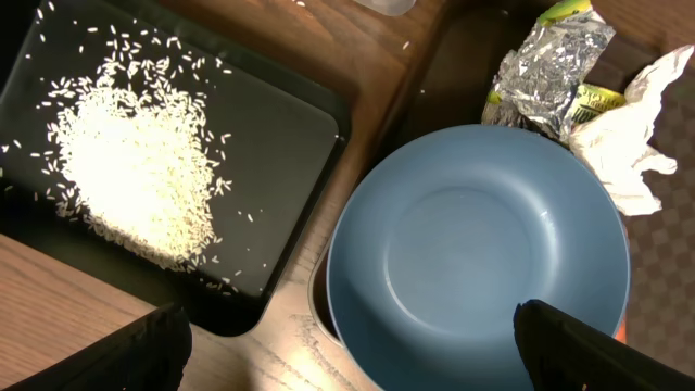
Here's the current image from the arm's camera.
Query: Scanning this image right to left, as in Arabic, would you reach the white tissue after or before the centre?
Result: before
Query: When the gripper slides sideways to push the white tissue, which side of the gripper leads, right or left, from the camera's view?
Result: right
